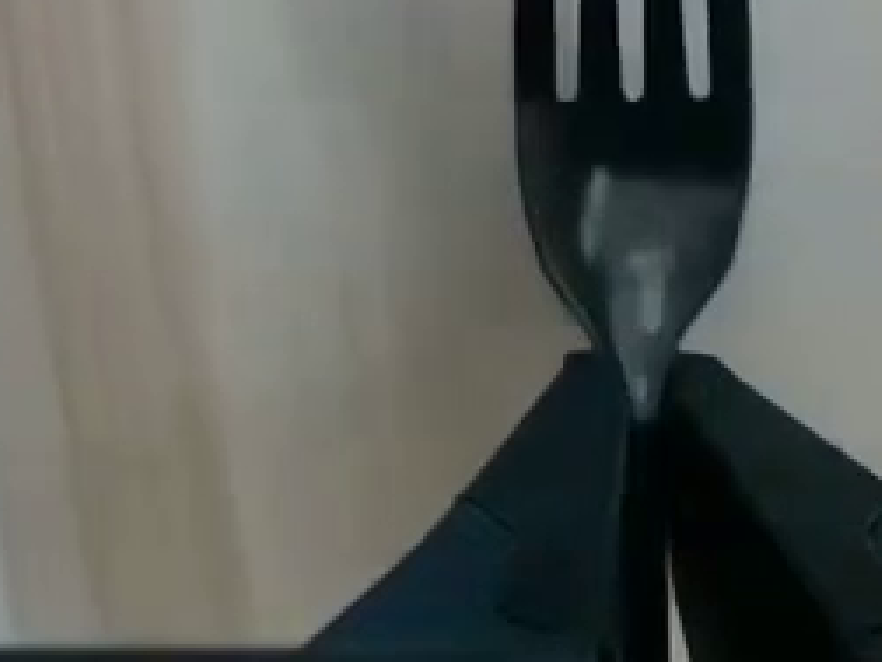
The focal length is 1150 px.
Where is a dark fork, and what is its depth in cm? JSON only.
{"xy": [628, 162], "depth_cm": 10.9}
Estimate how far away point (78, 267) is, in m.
0.125
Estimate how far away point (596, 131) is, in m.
0.109
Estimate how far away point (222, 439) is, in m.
0.124
